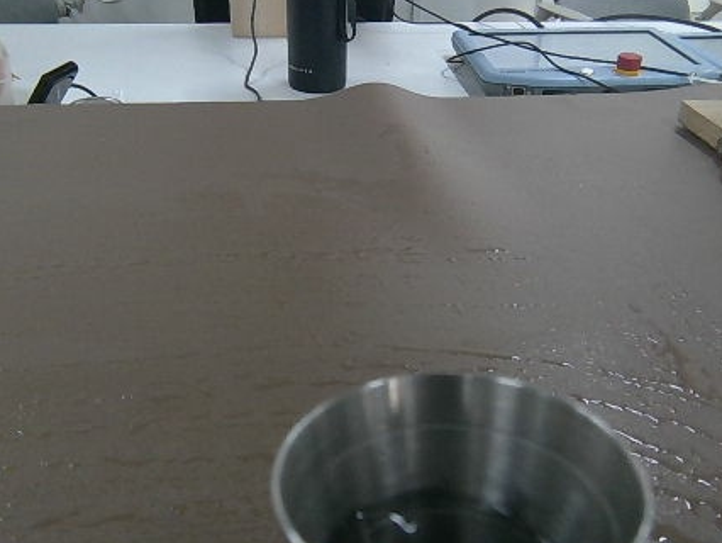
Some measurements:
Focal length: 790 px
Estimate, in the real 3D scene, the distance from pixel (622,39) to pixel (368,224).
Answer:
about 31.5 in
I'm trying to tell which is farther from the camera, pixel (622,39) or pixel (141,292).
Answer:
pixel (622,39)
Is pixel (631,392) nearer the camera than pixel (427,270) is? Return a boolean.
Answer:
true
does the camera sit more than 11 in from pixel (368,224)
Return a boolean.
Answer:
true
